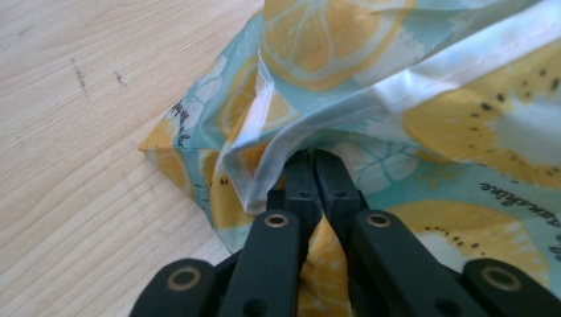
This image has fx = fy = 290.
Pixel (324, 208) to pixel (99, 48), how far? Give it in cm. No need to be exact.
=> 19
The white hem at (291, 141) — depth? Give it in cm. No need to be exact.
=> 9
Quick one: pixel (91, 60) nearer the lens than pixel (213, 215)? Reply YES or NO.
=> NO
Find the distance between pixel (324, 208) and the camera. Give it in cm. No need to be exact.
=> 8
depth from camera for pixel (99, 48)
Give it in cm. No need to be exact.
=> 19
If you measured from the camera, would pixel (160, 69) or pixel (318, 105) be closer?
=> pixel (318, 105)
